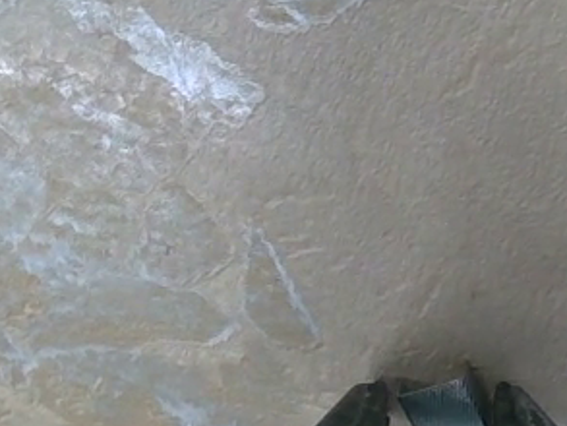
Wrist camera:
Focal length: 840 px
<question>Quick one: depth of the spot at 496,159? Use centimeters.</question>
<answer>The depth is 12.6 cm.</answer>
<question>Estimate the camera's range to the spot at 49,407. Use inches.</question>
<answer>Depth: 6.7 in.</answer>
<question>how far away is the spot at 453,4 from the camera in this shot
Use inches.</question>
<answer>4.6 in from the camera.</answer>
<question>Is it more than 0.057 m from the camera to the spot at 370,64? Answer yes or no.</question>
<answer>yes</answer>
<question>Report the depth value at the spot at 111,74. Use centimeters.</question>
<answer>13.5 cm, roughly.</answer>
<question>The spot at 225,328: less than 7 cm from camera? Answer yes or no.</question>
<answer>no</answer>
